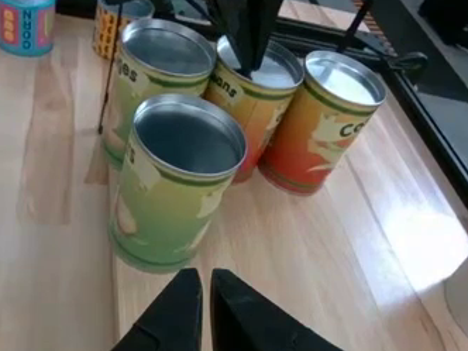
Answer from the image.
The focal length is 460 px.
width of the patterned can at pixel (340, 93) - 5 cm
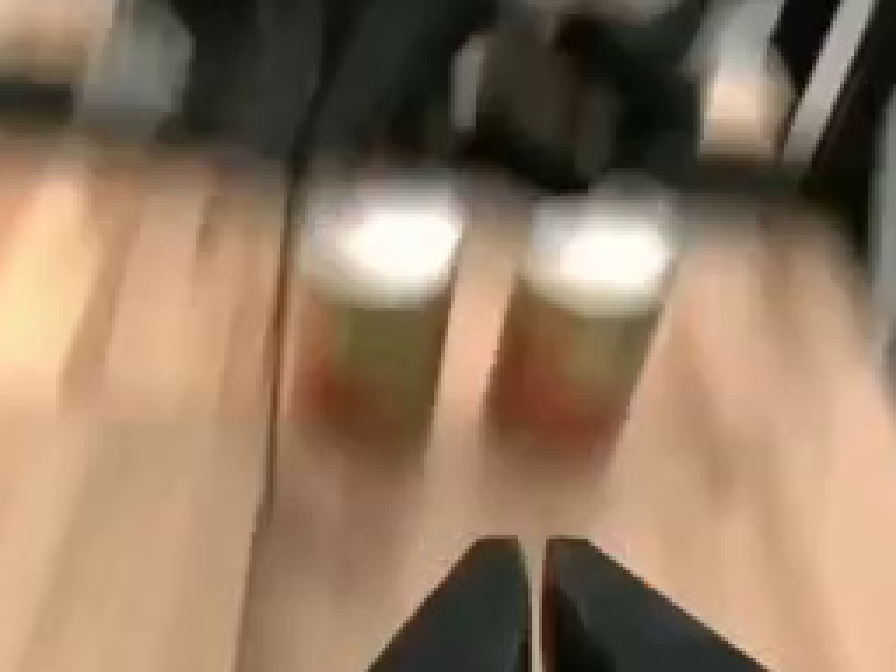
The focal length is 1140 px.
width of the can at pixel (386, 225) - 6 cm
